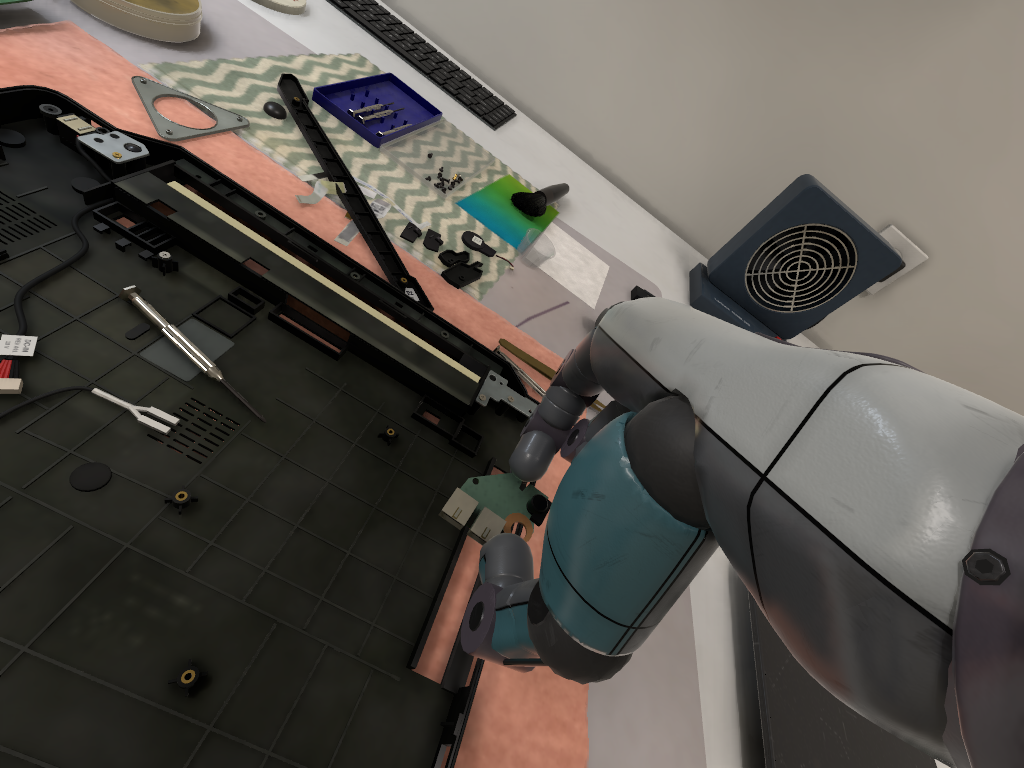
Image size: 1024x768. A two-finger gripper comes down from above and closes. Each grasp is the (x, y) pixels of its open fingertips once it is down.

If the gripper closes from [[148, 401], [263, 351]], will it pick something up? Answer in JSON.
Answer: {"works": true}

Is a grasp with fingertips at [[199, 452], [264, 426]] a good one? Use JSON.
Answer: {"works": false, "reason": "slips"}

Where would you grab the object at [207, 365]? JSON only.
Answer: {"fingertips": [[127, 363], [210, 317]]}

